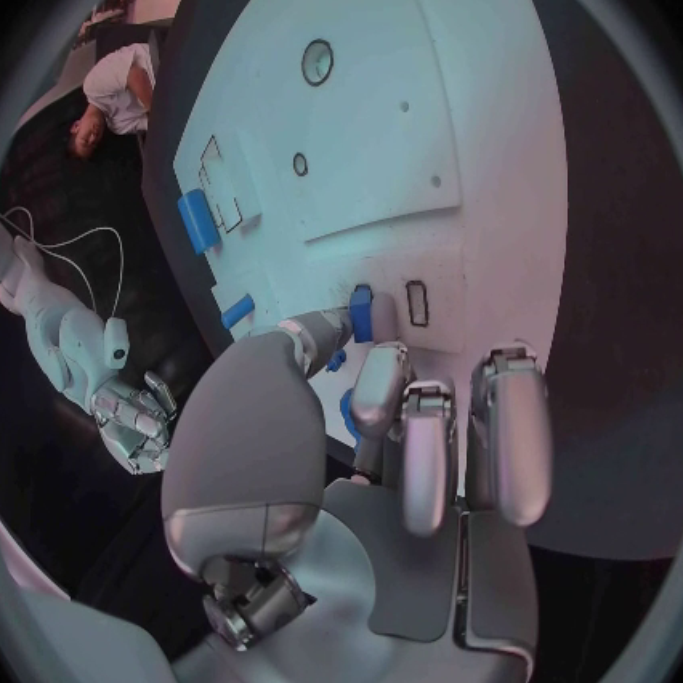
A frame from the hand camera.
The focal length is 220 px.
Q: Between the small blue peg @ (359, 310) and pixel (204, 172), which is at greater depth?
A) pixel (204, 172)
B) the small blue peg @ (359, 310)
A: A
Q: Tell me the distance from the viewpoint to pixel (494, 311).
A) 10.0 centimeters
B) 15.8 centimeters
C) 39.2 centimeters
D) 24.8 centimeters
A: A
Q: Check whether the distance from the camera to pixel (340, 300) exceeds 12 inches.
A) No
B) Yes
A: A
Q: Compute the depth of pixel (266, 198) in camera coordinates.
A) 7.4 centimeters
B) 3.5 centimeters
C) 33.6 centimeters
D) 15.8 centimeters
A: D
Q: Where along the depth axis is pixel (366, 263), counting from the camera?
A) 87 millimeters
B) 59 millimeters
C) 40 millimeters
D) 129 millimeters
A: D
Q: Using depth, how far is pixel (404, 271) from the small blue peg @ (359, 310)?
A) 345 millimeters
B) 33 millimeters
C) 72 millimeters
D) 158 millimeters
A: B
